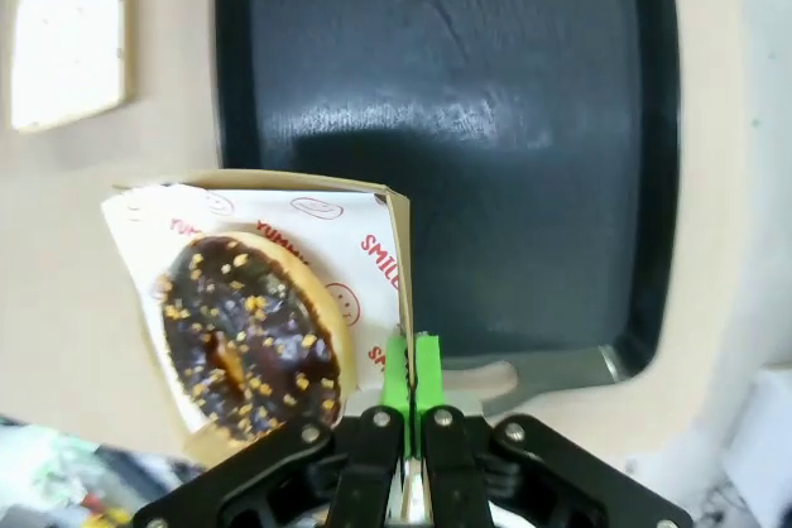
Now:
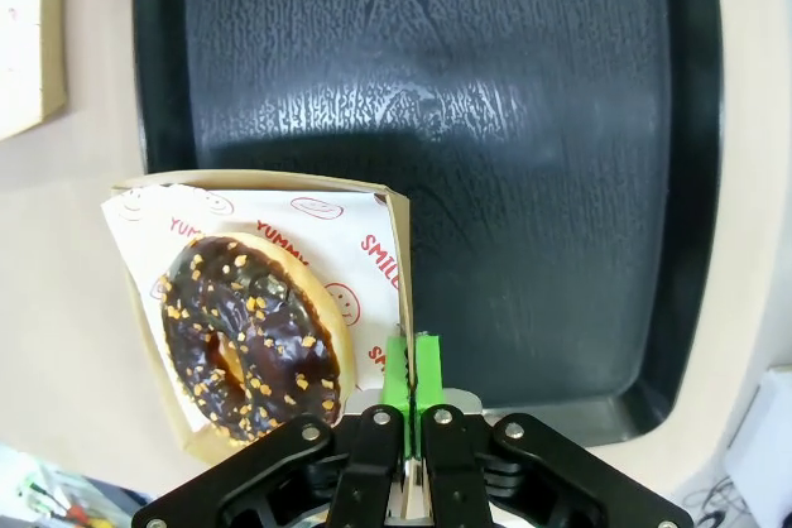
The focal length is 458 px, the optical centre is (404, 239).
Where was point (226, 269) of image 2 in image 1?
moved
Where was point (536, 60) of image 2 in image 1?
[534, 65]
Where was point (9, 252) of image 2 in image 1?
[63, 226]
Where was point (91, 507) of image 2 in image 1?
[107, 496]
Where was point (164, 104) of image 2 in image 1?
[234, 93]
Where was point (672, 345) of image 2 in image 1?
[653, 300]
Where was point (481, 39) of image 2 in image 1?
[492, 49]
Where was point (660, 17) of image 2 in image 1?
[633, 30]
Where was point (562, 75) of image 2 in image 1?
[555, 77]
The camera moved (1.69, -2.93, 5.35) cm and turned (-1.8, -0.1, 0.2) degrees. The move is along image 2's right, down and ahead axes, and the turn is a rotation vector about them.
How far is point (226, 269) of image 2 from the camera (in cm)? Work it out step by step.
In image 1: it moved, so can't triangulate
Estimated depth ≈ 14.4 cm
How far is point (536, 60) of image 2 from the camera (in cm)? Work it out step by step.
In image 1: (534, 65)
Lens distortion: too large to triangulate
Estimated depth ≈ 20.2 cm
